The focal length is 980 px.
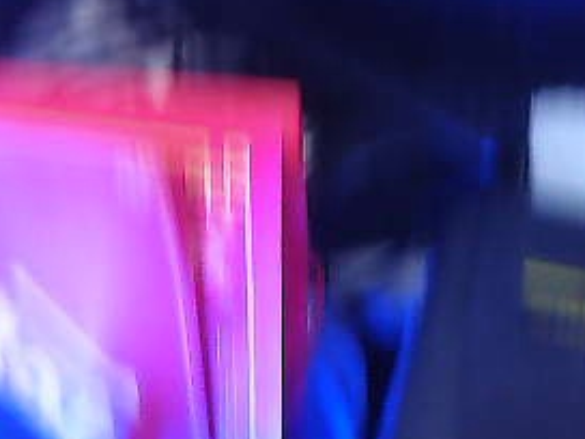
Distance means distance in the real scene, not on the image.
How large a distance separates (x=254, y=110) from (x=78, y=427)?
0.729ft

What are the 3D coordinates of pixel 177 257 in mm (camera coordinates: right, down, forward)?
(-58, 19, 491)

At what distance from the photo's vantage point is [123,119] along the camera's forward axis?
0.465 m

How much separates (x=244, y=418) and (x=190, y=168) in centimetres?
13.8

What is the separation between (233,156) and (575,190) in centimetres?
20.7

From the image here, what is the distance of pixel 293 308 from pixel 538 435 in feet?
0.462

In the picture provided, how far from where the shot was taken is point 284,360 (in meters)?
0.507

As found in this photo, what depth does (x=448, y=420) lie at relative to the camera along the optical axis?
0.427 m

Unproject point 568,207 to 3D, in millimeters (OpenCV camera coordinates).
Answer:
(144, -6, 511)

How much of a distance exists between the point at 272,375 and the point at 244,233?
7.7 cm

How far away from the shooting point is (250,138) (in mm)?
459

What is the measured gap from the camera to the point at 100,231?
19.47 inches

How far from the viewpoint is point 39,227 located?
0.504 m

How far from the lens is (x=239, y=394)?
0.516 meters

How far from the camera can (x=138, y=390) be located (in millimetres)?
535

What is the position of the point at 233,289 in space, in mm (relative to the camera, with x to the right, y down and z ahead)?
(-30, 35, 496)

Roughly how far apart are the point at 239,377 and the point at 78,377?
9.5 centimetres

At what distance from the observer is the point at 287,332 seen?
50.5cm
